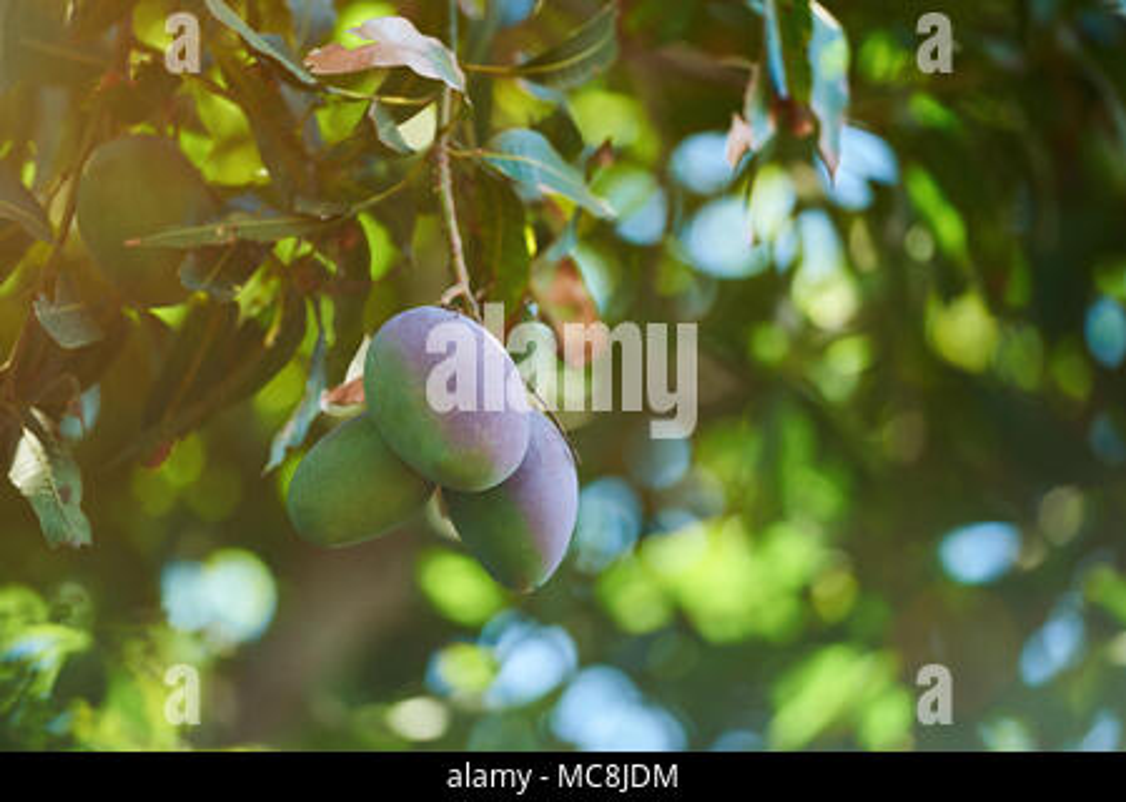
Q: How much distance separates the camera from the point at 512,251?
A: 127.6 cm.
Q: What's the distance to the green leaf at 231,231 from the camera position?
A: 118.6 cm.
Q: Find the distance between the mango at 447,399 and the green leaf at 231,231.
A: 19.7 cm.
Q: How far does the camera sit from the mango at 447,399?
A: 108.6 cm.
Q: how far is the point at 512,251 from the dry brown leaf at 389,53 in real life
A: 18.9 cm.
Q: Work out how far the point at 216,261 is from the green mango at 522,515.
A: 27.0 cm.
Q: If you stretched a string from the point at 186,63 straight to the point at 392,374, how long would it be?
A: 27.9 cm.
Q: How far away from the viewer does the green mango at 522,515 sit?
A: 112.6 cm.
